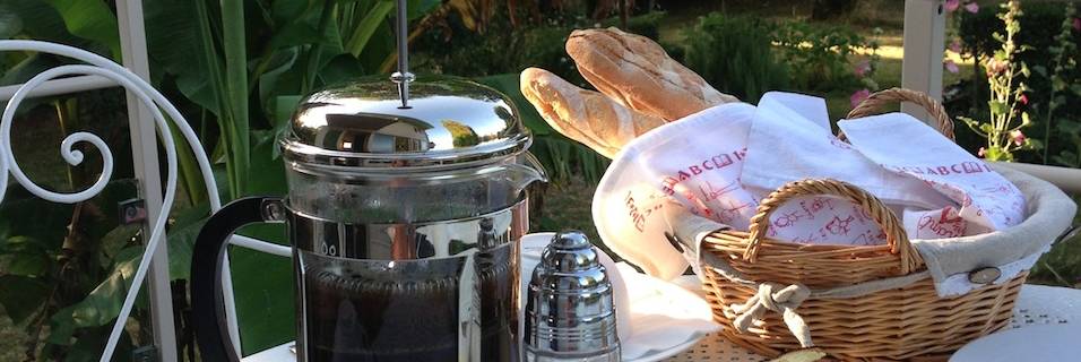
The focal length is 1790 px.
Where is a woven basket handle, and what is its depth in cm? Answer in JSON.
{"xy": [842, 192], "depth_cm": 104.2}
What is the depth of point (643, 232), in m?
1.162
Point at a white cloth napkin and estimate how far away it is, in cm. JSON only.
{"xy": [819, 157], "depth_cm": 114.8}
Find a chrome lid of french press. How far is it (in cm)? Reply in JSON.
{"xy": [408, 126], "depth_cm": 83.3}
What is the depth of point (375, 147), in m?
0.830
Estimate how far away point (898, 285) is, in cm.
105.9
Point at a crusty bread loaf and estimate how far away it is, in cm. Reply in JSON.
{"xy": [641, 75], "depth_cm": 125.7}
